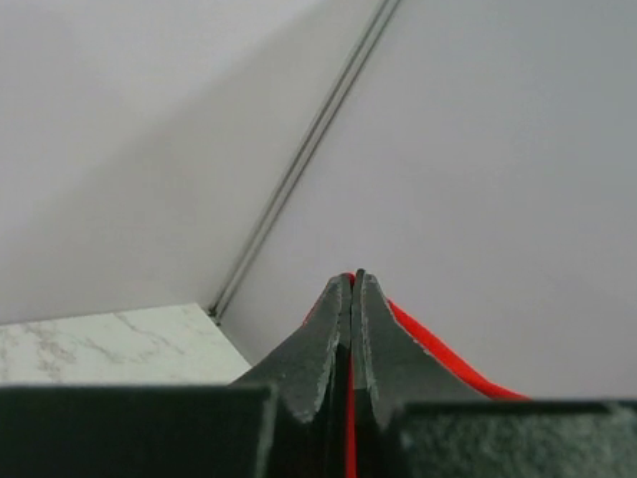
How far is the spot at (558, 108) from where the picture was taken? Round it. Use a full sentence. Looking through the camera, the spot at (558, 108) is about 87 centimetres away.
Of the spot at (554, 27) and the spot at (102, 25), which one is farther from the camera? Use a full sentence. Between the spot at (102, 25) and the spot at (554, 27), the one lying at greater depth is the spot at (554, 27).
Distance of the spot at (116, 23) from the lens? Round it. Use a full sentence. From the viewpoint of this photo, the spot at (116, 23) is 74 centimetres away.
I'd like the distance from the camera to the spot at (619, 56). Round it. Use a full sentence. From the lens, the spot at (619, 56) is about 82 centimetres away.
